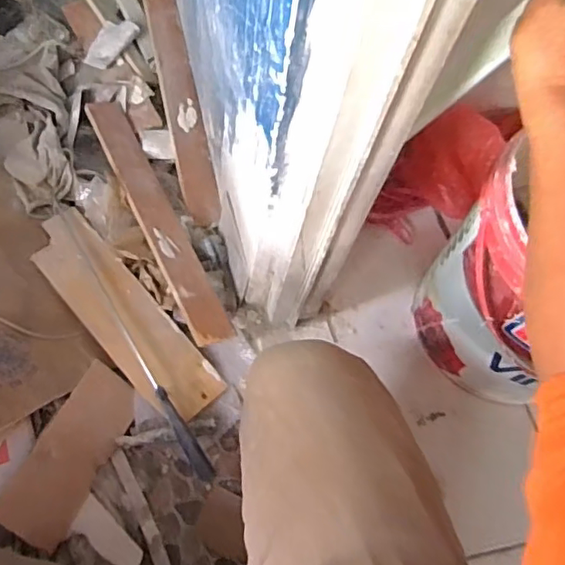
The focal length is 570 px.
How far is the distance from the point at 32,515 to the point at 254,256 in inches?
17.83

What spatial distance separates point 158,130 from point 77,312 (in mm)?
378

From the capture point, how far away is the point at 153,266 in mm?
923

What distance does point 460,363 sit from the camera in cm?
89.6

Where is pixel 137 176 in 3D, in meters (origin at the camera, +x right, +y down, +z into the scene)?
(-0.255, -0.186, 0.950)

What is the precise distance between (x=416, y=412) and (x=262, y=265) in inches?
13.43

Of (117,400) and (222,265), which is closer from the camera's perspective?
(117,400)

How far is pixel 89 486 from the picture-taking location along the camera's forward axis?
0.787 m

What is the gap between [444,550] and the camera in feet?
1.755

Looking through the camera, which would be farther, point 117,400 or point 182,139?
point 182,139

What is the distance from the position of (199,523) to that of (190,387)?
0.635ft

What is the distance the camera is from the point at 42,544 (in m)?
0.723

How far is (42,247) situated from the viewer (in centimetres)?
87.3

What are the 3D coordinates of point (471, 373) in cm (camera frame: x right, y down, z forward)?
(26.3, 12.8, 87.0)

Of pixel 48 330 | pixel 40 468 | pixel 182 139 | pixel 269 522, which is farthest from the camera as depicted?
pixel 182 139

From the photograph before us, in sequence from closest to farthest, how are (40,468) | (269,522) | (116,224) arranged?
1. (269,522)
2. (40,468)
3. (116,224)

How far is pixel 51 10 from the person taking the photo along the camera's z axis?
1143mm

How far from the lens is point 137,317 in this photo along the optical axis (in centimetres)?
88.9

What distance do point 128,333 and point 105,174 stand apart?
284 millimetres

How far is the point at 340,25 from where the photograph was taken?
412 mm

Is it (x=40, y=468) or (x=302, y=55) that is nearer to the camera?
(x=302, y=55)

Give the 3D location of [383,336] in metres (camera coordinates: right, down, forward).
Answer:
(0.158, 0.086, 0.969)

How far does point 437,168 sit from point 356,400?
1.794ft
